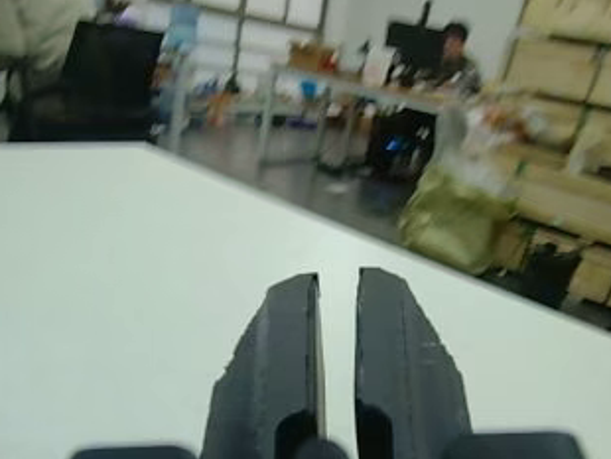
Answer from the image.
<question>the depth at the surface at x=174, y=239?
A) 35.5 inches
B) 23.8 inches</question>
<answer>B</answer>
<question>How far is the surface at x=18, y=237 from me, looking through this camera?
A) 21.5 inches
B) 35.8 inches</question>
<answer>A</answer>
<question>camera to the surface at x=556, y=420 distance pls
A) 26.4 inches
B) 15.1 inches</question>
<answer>B</answer>
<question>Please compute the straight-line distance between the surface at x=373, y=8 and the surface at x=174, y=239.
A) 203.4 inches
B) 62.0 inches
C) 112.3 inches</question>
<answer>A</answer>
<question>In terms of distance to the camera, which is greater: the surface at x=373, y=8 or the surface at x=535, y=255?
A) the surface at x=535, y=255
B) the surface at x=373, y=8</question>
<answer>B</answer>
